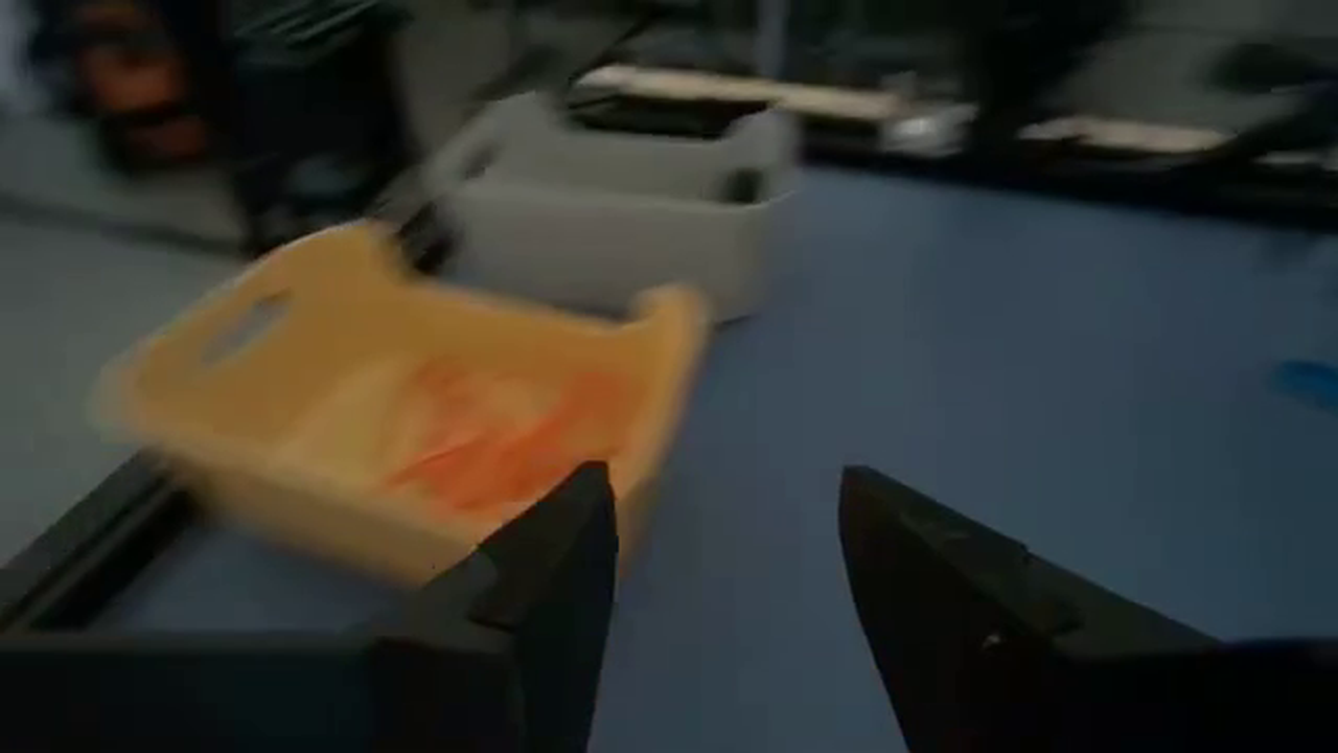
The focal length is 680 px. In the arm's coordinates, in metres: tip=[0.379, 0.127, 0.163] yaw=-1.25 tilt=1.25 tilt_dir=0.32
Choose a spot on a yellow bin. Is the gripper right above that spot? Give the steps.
Yellow bin: at (262, 408)
Where the gripper would land: below the picture
Offset right in the picture ≈ -0.202 m
Offset up in the picture ≈ 0.165 m
Picture right, in the arm's axes = (cos(yaw), sin(yaw)) = (cos(-1.25), sin(-1.25)) = (0.315, -0.949)
Picture up, in the arm's axes = (-sin(yaw), cos(yaw)) = (0.949, 0.315)
Move = offset right * picture right + offset up * picture up = -0.202 * (0.315, -0.949) + 0.165 * (0.949, 0.315) = (0.093, 0.244) m
New position = tip + move = (0.379, 0.127) + (0.093, 0.244) = (0.472, 0.371) m
Length of the move = sqrt(0.093^2 + 0.244^2) = 0.261 m
Lined up (within 0.02 m)? 0.261 >= 0.02, so no
